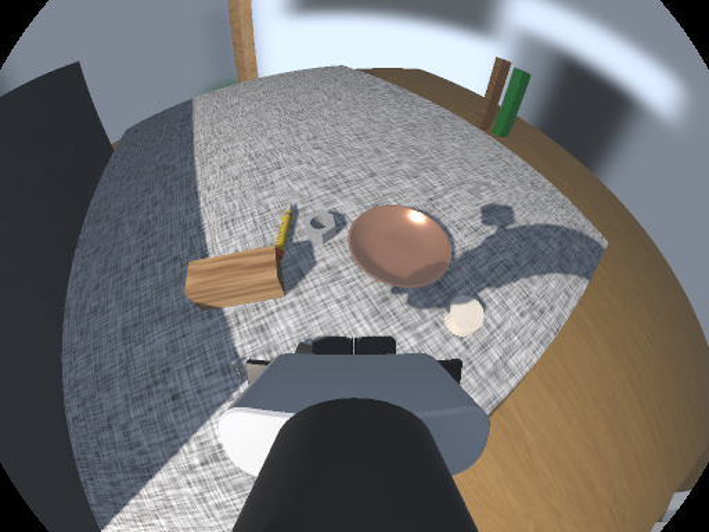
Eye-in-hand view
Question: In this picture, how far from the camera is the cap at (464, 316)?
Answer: approximately 260 millimetres

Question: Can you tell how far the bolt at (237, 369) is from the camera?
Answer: approximately 227 millimetres

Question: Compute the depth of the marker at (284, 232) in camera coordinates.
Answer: approximately 323 millimetres

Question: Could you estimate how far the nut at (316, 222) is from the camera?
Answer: approximately 341 millimetres

